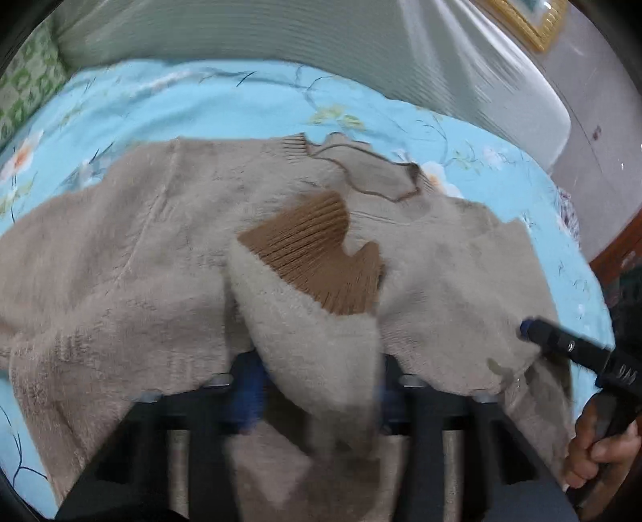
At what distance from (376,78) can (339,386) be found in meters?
0.430

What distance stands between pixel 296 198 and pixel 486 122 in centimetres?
57.0

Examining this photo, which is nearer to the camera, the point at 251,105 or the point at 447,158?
the point at 251,105

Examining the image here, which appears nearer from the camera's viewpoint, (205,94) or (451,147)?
(205,94)

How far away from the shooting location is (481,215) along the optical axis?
267mm

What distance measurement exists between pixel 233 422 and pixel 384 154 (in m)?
0.279

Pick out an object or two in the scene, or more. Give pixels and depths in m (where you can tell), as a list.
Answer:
- brown ribbed cuff (313, 249)
- beige fuzzy sweater (120, 257): 0.119 m
- blue floral bedsheet (181, 105): 0.197 m
- grey striped headboard cushion (281, 44)

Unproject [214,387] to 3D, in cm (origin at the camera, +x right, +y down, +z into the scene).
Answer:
(-3.4, 4.1, 7.3)

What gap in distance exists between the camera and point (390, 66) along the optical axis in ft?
0.959

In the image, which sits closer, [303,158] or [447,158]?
[303,158]

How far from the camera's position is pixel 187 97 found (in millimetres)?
205

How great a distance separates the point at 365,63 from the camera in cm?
28.4

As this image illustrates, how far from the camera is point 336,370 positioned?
0.297 ft

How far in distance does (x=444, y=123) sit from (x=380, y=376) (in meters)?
0.458

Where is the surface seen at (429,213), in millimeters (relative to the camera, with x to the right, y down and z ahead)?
(122, -58, 239)

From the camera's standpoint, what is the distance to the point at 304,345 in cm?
9.6

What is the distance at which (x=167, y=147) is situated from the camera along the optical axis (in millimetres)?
162

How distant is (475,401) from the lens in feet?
0.198
